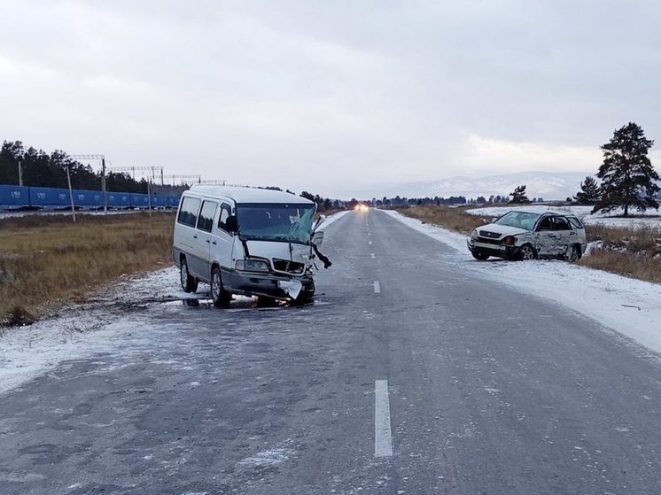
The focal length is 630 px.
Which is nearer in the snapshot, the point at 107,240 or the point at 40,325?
the point at 40,325

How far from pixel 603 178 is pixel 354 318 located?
70078 millimetres

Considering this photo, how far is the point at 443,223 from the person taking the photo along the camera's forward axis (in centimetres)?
5056

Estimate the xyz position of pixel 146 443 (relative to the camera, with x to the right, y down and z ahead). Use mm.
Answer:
(-1496, 1593, 5141)

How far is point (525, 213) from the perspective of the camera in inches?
885

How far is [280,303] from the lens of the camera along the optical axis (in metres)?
13.1

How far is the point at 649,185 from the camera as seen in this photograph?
232 feet

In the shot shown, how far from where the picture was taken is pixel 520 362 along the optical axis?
7.65m

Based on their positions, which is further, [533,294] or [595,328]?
[533,294]

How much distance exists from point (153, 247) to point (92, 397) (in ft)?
68.7

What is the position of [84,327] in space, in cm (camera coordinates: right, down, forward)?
(-407, 132, 1046)

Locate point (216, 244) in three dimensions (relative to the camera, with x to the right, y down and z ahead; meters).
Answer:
(-2.30, -0.05, 12.77)

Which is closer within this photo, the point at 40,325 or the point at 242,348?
the point at 242,348

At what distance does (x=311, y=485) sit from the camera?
4.26 meters

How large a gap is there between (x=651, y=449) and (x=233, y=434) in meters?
3.32

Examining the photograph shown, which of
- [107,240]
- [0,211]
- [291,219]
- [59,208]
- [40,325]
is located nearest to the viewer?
[40,325]

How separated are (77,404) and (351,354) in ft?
11.1

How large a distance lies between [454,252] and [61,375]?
19.6 meters

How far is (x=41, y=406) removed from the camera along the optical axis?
20.3 ft

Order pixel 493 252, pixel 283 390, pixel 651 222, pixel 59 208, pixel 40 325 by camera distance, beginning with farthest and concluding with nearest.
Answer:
pixel 59 208, pixel 651 222, pixel 493 252, pixel 40 325, pixel 283 390

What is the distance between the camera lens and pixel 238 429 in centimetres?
541

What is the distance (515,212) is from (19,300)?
54.8 ft

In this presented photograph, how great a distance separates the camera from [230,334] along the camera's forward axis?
31.9ft
